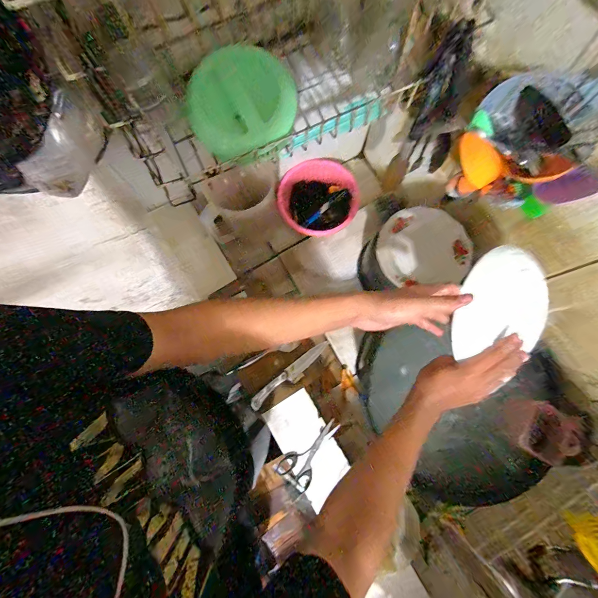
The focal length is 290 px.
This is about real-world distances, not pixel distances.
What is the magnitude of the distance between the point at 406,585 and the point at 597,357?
1.874 feet

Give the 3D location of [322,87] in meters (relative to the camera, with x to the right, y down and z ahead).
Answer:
(0.049, -0.443, 0.600)

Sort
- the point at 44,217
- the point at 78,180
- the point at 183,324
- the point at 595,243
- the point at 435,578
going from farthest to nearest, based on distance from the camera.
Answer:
the point at 44,217
the point at 435,578
the point at 595,243
the point at 78,180
the point at 183,324

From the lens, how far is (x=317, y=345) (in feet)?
2.005

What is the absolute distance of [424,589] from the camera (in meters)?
0.537

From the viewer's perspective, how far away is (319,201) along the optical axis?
832 mm

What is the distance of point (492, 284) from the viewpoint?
408 mm

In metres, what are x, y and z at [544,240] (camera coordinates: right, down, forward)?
(0.459, -0.109, 0.535)

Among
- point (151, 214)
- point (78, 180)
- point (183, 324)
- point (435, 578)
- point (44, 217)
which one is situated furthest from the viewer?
point (151, 214)

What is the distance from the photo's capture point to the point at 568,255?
506 mm

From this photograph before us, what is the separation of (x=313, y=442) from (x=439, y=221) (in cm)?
55.3

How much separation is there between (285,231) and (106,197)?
43.0cm

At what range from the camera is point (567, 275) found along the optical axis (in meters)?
0.520

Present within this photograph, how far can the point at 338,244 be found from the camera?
0.848 metres

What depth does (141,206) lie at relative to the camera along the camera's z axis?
0.692 m

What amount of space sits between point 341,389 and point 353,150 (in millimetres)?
690

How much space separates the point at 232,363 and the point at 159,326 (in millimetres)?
287

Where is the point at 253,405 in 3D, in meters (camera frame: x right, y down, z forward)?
(-0.091, 0.213, 0.575)

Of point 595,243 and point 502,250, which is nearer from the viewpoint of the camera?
point 502,250

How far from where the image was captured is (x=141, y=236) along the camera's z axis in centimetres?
78.7

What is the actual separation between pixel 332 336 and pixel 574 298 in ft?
1.618

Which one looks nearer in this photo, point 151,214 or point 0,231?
point 0,231
